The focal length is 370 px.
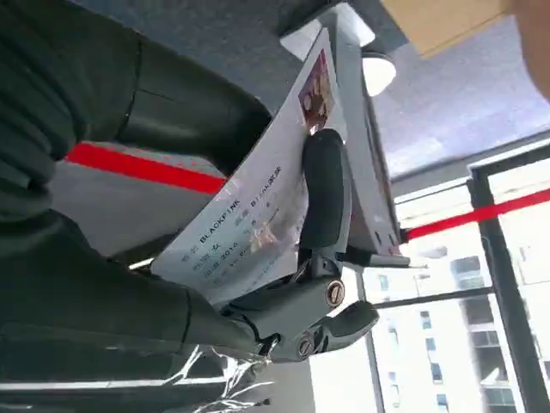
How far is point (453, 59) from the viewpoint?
1.853 meters

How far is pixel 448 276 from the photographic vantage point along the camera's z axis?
2.982 m

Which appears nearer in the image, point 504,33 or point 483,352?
point 504,33

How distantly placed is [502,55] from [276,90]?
1.199 meters

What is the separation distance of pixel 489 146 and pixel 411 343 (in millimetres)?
1756

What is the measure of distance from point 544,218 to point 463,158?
77.0cm

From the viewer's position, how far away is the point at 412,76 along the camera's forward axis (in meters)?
1.960

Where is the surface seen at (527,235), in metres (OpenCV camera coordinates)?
(1.877, 0.214, 2.589)

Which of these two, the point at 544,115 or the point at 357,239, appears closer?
the point at 357,239

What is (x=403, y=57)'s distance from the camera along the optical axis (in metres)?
1.813

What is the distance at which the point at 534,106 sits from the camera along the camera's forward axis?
2.310 metres

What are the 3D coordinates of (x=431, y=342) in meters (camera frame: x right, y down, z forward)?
(1.303, 1.126, 2.963)

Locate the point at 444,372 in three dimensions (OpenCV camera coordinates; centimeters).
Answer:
(136.9, 133.7, 286.1)

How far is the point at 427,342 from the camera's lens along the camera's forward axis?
2.979 metres

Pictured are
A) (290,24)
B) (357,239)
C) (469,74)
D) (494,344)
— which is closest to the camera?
(357,239)

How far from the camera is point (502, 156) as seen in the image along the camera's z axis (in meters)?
2.860

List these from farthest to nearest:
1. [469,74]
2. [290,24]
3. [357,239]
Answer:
[469,74], [290,24], [357,239]

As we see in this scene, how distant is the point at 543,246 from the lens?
2517 mm

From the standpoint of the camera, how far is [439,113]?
91.26 inches

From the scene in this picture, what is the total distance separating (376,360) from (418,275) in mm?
843

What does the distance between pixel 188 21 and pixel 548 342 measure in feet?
9.571

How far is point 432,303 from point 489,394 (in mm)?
768
